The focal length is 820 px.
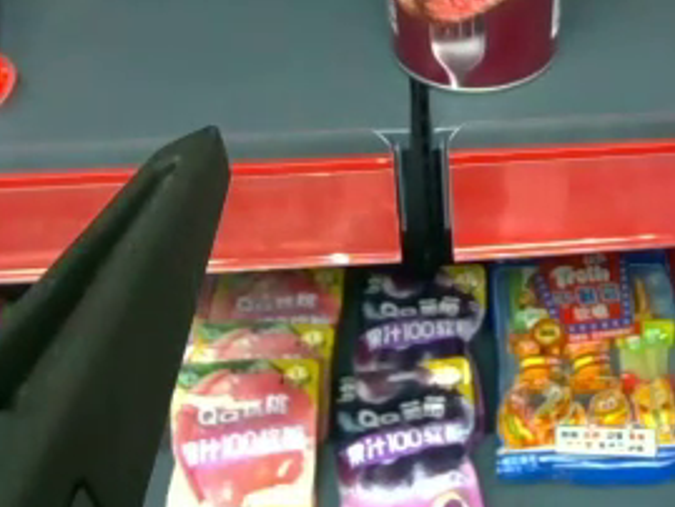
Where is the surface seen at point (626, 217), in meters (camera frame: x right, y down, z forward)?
(0.101, -0.012, 0.279)

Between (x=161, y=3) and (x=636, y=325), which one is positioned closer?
(x=161, y=3)

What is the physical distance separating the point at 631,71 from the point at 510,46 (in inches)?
2.13

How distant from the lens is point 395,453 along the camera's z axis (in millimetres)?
628

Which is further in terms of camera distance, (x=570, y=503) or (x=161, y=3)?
(x=570, y=503)

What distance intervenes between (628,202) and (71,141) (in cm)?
19.5

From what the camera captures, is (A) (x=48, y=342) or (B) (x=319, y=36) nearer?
(A) (x=48, y=342)

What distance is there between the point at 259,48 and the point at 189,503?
15.86 inches

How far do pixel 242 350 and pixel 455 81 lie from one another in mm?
436

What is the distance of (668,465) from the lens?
59.9 cm

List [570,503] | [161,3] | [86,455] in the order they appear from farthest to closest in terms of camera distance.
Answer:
[570,503]
[161,3]
[86,455]

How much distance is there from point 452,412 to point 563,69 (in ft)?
1.282

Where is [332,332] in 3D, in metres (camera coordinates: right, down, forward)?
(-0.002, 0.064, 0.686)

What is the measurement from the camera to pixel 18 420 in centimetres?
8.2

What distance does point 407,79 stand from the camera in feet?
1.002

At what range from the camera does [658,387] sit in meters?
0.628

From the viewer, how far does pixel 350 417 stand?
2.134ft

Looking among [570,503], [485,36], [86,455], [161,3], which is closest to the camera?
[86,455]

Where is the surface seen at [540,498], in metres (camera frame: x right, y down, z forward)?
(0.151, 0.182, 0.606)

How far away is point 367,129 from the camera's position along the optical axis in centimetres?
29.0

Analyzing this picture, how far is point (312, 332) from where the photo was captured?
0.688 meters

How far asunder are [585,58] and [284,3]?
12.7 centimetres

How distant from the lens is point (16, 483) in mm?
76
